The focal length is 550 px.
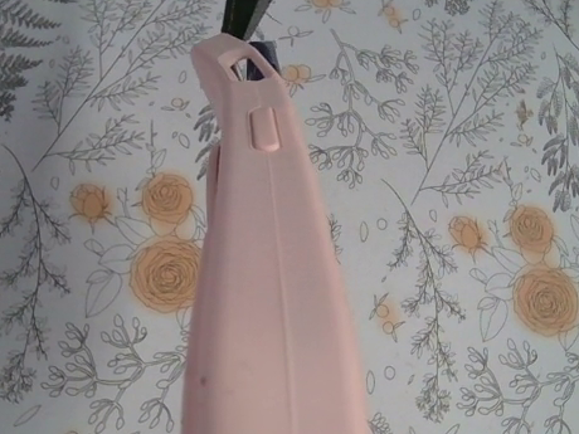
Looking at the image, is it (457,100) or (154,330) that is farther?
(457,100)

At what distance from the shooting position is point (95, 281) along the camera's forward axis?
0.870 ft

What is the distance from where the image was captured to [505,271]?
0.302m

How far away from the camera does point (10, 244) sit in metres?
0.264

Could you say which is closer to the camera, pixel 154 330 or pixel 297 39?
pixel 154 330

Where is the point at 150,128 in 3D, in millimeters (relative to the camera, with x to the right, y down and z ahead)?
(-76, -48, 296)

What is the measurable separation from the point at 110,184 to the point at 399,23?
0.201 metres

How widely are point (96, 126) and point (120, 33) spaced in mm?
60

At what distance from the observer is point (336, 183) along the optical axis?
11.94 inches

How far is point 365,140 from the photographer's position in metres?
0.315

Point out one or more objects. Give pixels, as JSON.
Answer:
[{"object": "phone case", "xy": [275, 325]}]

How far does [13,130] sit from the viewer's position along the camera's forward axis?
11.18 inches

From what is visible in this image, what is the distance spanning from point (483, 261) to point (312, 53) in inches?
6.09

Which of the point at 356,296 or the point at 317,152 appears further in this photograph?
the point at 317,152

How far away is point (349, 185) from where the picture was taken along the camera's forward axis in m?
0.304

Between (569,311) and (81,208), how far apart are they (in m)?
0.268

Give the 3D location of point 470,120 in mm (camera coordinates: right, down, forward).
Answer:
(107, -57, 330)

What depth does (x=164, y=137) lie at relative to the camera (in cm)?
29.6
